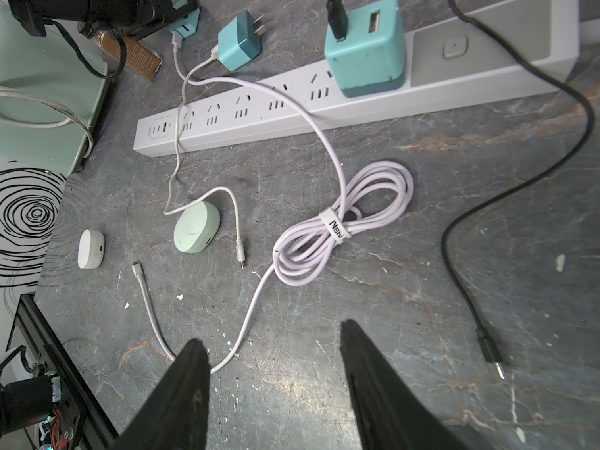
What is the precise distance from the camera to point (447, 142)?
8.36 inches

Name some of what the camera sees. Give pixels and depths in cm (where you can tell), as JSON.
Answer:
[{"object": "green case", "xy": [196, 229], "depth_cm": 28.8}, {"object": "thin white cable", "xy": [177, 150]}, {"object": "lilac cable", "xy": [337, 229]}, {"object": "plugged-in charger", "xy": [364, 54], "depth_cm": 17.9}, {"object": "loose charger", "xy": [237, 40], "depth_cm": 31.3}, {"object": "white case", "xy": [90, 248], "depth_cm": 41.9}]

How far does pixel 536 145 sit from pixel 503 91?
3.9cm

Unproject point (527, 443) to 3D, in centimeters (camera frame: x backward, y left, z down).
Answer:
(-16.2, -12.3, 11.2)

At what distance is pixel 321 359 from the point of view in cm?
22.2

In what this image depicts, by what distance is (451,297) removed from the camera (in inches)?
7.52

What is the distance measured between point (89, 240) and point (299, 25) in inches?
17.60

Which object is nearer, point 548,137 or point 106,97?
point 548,137

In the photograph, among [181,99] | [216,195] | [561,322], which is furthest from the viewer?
[181,99]

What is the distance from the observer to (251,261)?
0.28 meters

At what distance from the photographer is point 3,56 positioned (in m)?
0.40

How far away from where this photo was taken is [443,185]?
0.681 feet

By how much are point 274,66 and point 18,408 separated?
0.60 meters

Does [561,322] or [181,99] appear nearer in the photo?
[561,322]

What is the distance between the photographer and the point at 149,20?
33.0 centimetres

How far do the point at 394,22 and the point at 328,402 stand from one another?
0.25 meters

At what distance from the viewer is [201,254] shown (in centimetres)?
31.2

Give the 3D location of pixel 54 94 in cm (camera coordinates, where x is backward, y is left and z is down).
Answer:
(-46.1, 47.3, -23.4)
